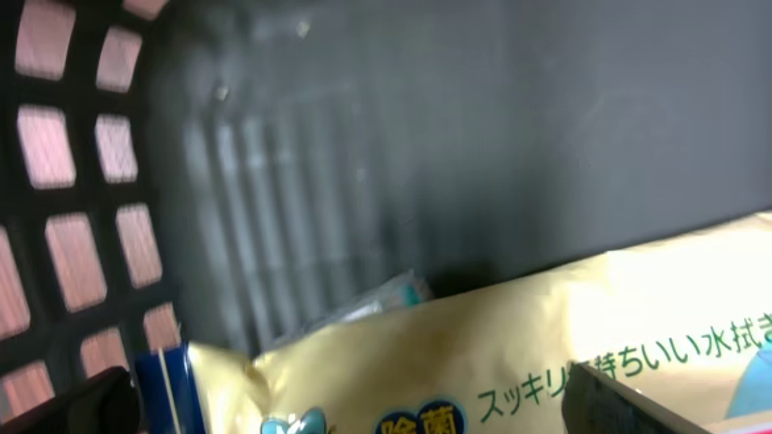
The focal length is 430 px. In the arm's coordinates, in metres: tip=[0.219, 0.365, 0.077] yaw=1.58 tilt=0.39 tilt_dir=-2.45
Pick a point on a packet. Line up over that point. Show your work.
Packet: pixel (685, 315)
Where the gripper would land: (388, 314)
Error right in the picture ≈ 0.086 m
Error up in the picture ≈ 0.008 m
Picture right, in the arm's axes = (cos(yaw), sin(yaw)) = (cos(1.58), sin(1.58)) = (-0.009, 1.000)
Picture up, in the arm's axes = (-sin(yaw), cos(yaw)) = (-1.000, -0.009)
Move = error right · picture right + error up · picture up = 0.086 · (-0.009, 1.000) + 0.008 · (-1.000, -0.009) = (-0.009, 0.086) m
New position = tip + move = (0.219, 0.365) + (-0.009, 0.086) = (0.210, 0.451) m
Distance to move = √((-0.009)² + 0.086²) = 0.086 m
Already lined up (within 0.02 m)? 0.086 ≥ 0.02, so no
